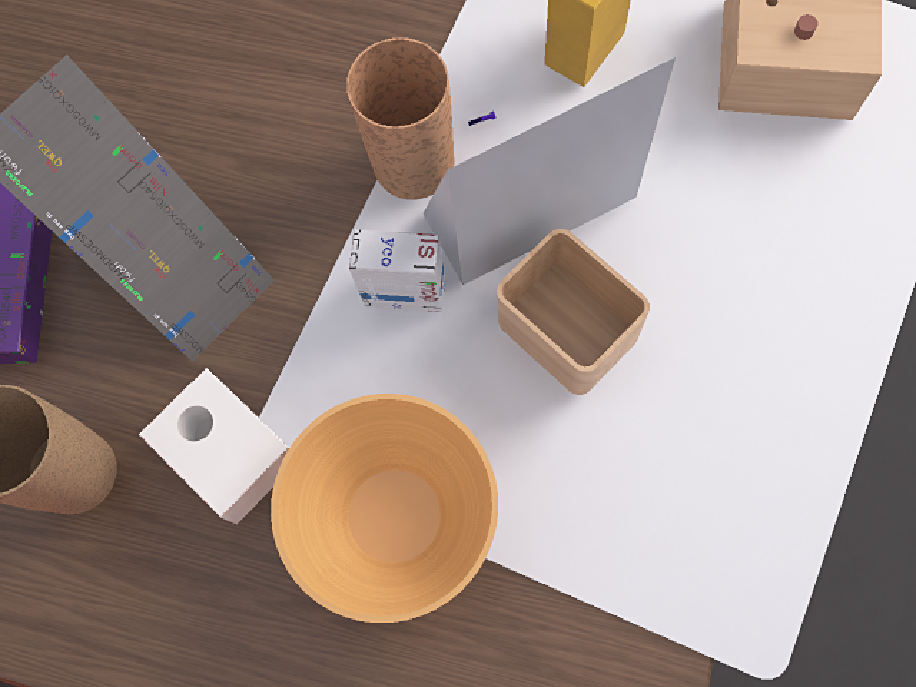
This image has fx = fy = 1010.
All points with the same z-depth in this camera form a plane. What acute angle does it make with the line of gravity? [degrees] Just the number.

73

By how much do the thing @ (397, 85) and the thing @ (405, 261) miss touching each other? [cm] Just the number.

4.5

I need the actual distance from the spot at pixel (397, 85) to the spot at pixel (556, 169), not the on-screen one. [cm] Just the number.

12.5

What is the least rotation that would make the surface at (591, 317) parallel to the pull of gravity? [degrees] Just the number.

90

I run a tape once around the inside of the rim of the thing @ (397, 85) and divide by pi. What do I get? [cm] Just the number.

5.1

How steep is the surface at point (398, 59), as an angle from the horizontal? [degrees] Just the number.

89

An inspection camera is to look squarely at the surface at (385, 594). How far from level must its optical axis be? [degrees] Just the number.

34

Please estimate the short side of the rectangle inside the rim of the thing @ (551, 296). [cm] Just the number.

4.9

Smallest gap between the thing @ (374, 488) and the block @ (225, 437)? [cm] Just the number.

1.3

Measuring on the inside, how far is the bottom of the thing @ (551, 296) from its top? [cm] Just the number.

4.7

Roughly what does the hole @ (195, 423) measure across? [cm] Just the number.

1.9

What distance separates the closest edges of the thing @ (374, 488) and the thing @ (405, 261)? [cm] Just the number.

6.3

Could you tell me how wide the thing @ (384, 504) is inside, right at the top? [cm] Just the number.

10.7

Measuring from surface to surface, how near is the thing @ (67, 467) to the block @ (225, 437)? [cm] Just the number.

2.3

